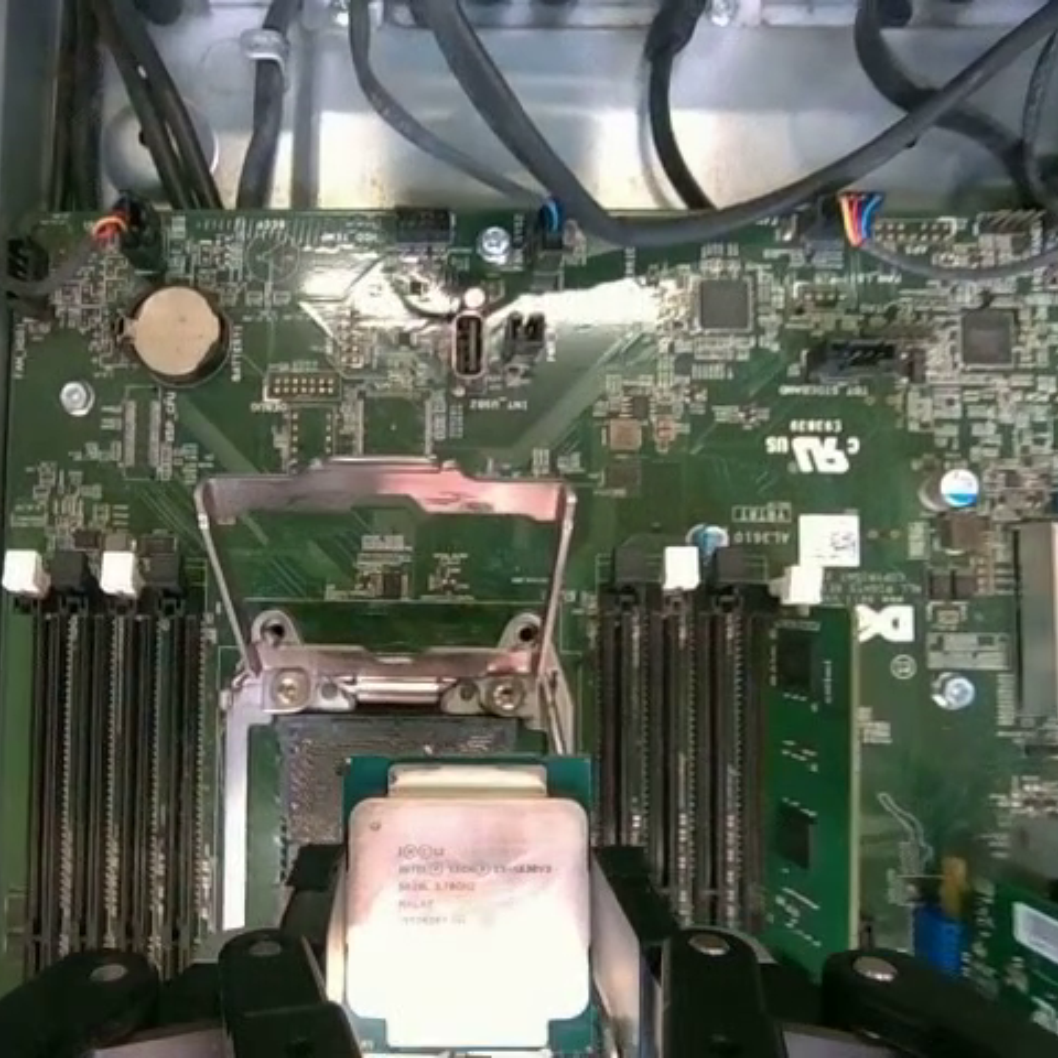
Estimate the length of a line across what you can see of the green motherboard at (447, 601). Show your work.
Actual size ≈ 21.6 cm
Endpoints: (14, 601), (1017, 601)
Size in pixels = 1017 − 14 = 1003 px
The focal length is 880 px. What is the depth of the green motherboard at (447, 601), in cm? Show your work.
Depth = focal length × actual size / size in pixels = 880 × 21.6 / 1003 = 19.0 cm
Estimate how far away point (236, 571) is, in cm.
19.5
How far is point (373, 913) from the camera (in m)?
0.153
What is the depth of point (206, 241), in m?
0.200
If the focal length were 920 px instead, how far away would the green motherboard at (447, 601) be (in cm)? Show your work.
Depth = focal length × actual size / size in pixels = 920 × 21.6 / 1003 = 19.8 cm
